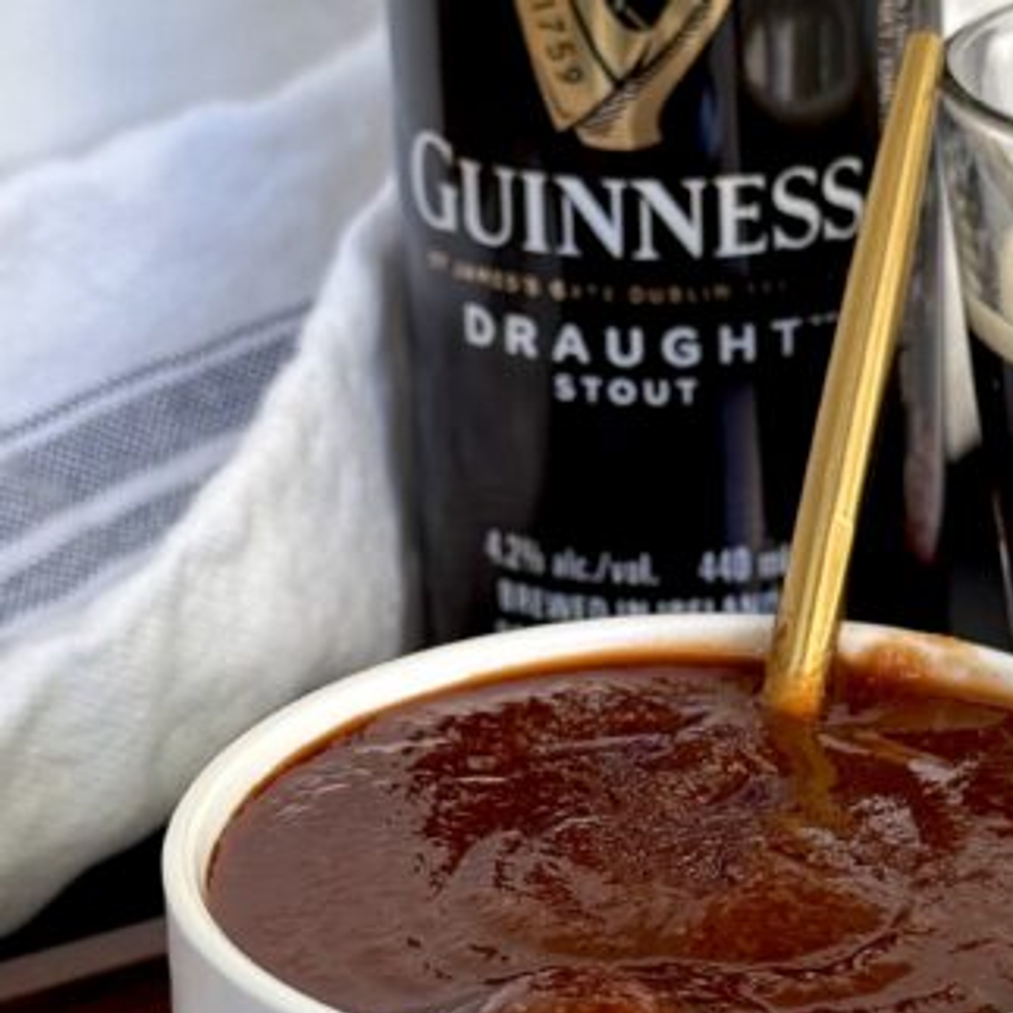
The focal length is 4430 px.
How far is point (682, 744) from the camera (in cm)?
42.3
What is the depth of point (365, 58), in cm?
54.1
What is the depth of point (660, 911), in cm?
39.2
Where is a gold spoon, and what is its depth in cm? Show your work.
Location: (851, 396)
Opposite edges: (788, 716), (926, 32)
Size in pixels = sqrt((926 - 788)^2 + (716 - 32)^2) = 698 px
Real size ≈ 6.9 cm
Distance = focal length * real size / size in pixels = 4430 * 6.9 / 698 = 43.8 cm
